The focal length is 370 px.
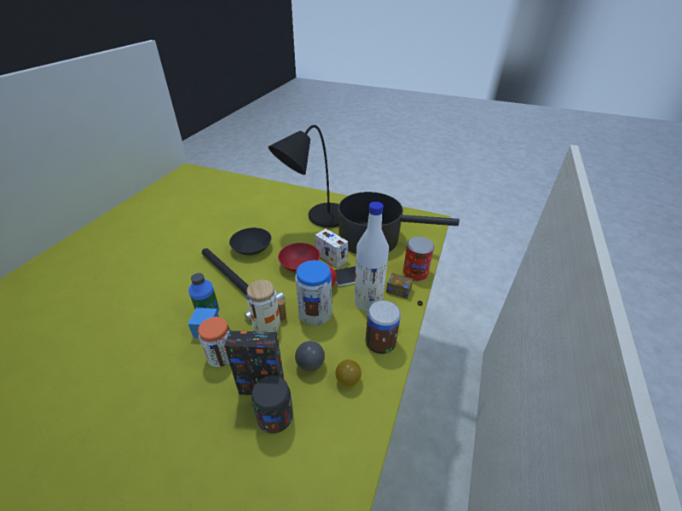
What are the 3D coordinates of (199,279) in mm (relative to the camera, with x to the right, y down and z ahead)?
(-336, 58, 888)

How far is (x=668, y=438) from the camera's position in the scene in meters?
1.412

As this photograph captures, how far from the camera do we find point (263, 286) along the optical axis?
852mm

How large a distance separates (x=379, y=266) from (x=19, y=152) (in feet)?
3.403

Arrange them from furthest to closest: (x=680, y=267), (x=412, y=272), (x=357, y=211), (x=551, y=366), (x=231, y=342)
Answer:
(x=680, y=267) → (x=357, y=211) → (x=412, y=272) → (x=551, y=366) → (x=231, y=342)

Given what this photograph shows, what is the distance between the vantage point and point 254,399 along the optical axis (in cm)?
67.8

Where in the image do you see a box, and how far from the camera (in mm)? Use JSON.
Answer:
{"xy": [399, 285], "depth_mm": 995}

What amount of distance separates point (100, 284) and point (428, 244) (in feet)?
3.023

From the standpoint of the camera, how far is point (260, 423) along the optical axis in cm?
71.0

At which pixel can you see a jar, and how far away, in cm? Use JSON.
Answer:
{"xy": [214, 340], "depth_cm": 78.0}

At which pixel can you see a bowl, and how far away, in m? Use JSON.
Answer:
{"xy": [297, 255], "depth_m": 1.136}

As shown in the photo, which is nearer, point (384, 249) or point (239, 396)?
point (239, 396)

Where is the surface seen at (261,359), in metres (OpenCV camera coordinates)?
(-0.151, 0.198, 0.706)

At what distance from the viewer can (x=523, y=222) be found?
252.6cm

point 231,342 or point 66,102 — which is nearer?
point 231,342

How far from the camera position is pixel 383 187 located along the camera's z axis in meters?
2.877

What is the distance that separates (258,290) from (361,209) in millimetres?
547

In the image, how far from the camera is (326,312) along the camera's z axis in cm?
91.8

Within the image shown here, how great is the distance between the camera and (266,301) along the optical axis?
0.838m

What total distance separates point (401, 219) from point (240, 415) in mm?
684
